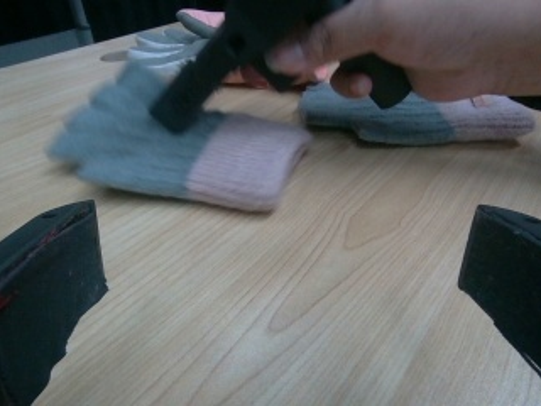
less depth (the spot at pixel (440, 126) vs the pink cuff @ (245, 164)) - the pink cuff @ (245, 164)
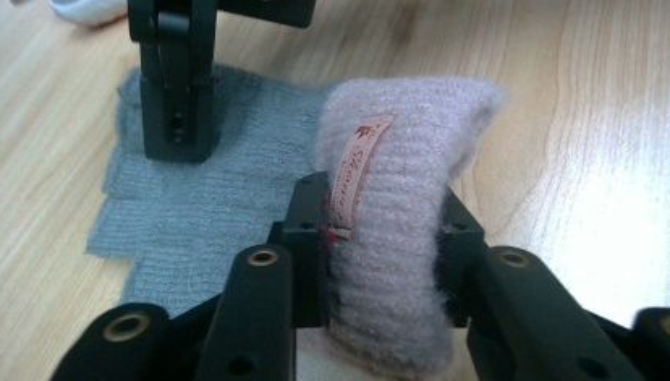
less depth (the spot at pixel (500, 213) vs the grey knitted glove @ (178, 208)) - the spot at pixel (500, 213)
